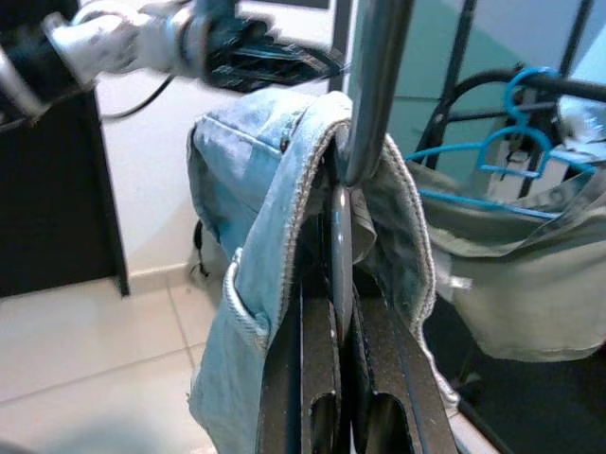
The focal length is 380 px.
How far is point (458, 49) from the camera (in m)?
0.58
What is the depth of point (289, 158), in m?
0.09
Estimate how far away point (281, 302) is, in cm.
8.8
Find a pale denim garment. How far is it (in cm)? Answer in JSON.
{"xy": [258, 148], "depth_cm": 13.7}
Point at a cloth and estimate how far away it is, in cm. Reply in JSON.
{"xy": [523, 279], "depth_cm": 50.8}
